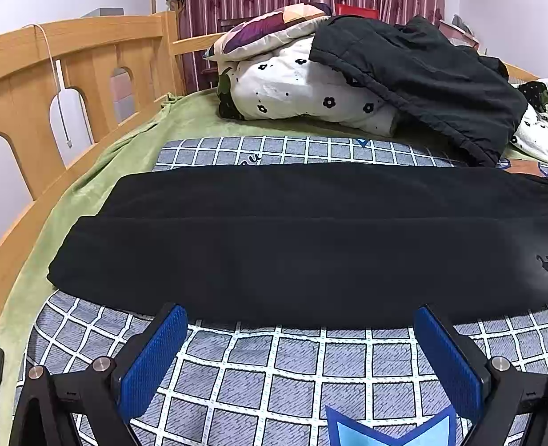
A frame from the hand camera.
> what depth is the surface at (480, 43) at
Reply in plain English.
From the viewpoint of this photo, the surface at (480, 43) is 137.5 cm away.
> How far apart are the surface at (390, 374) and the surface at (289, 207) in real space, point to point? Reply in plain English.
The Euclidean distance from the surface at (390, 374) to the surface at (289, 207) measures 24.9 cm.
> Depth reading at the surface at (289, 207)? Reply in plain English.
The estimated depth of the surface at (289, 207) from the camera is 37.5 cm.
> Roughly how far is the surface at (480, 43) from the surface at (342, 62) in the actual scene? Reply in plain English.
As the crow flies, the surface at (480, 43) to the surface at (342, 62) is 209.7 cm.
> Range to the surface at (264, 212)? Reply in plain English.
The surface at (264, 212) sits 37.0 cm from the camera.
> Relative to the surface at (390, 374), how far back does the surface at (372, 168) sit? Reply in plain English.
The distance from the camera to the surface at (372, 168) exceeds that to the surface at (390, 374) by 23.7 cm.
